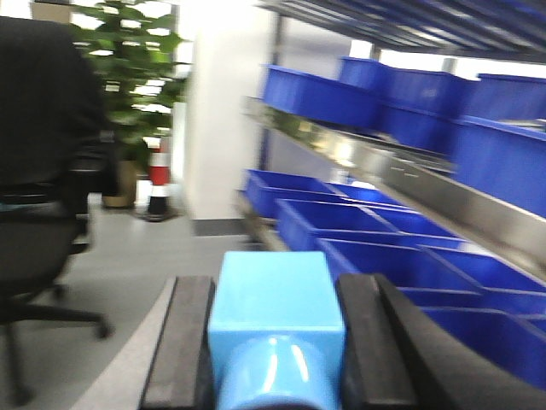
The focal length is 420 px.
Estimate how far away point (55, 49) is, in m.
1.50
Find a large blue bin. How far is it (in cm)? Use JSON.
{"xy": [299, 93], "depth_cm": 166.2}
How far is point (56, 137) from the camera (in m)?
1.53
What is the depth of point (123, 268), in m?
2.40
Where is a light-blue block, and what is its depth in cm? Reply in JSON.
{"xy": [277, 328], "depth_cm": 8.8}
